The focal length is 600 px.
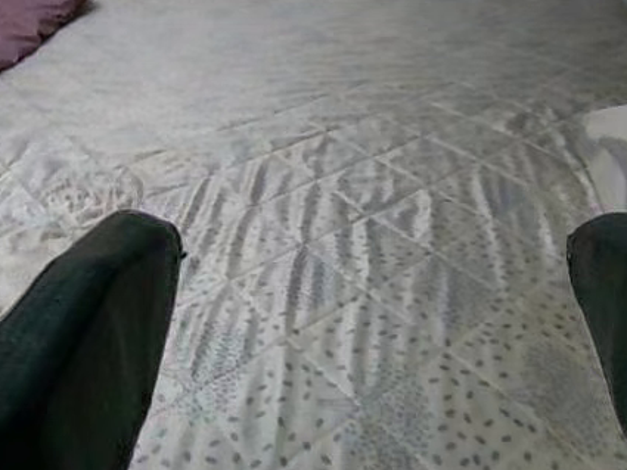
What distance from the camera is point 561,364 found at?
528mm

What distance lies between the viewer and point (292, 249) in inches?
25.87

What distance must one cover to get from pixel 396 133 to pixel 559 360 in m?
0.422

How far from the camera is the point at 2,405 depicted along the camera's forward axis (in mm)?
58

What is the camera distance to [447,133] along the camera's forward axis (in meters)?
0.850

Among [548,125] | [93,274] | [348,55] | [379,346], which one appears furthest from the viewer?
[348,55]

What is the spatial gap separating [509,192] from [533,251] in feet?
0.361

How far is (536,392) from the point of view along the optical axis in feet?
1.654

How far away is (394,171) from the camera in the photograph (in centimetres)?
77.3

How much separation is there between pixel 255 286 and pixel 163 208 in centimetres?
18.4

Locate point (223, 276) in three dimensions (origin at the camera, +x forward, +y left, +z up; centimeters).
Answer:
(62.6, 9.1, -4.2)

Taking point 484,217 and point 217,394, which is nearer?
point 217,394

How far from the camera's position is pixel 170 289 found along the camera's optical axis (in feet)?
0.326

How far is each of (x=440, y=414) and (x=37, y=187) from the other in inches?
22.34

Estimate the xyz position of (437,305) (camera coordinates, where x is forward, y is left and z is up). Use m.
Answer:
(0.585, -0.120, -0.068)

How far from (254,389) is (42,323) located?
46.5 centimetres

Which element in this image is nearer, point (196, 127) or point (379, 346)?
point (379, 346)

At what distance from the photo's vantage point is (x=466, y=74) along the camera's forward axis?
100.3 centimetres

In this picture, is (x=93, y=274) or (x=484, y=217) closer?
(x=93, y=274)

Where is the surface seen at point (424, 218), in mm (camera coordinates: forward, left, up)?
(695, -128, 19)

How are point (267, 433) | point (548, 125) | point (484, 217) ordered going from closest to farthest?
point (267, 433), point (484, 217), point (548, 125)

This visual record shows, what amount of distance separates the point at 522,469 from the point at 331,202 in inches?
14.49

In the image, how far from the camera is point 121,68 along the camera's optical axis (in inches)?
41.94
